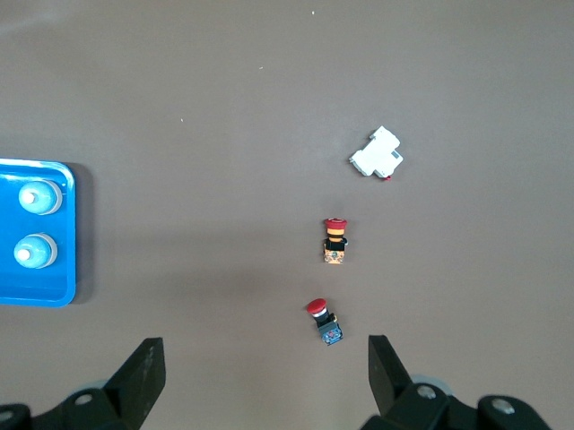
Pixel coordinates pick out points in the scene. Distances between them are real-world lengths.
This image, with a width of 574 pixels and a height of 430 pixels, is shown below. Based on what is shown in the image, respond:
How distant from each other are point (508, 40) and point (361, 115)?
0.28 metres

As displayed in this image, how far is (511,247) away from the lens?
0.63 m

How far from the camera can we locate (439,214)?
62.3 cm

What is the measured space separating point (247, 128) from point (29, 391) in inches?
26.46

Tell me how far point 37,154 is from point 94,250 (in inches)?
7.93

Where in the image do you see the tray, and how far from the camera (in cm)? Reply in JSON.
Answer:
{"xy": [28, 291], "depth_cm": 64.8}

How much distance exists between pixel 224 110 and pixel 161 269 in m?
0.31

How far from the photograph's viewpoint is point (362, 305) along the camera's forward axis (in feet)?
2.12

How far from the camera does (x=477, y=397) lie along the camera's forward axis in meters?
0.66

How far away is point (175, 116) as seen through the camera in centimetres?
61.4

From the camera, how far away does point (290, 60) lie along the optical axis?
23.60 inches

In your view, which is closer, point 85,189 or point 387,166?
point 387,166

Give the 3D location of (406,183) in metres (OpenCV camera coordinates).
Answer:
(0.210, -0.059, 0.619)

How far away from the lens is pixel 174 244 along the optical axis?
640mm

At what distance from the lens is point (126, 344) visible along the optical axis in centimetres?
66.4

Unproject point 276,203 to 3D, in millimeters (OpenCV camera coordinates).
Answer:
(-22, -23, 627)

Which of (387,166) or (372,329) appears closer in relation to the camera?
(387,166)
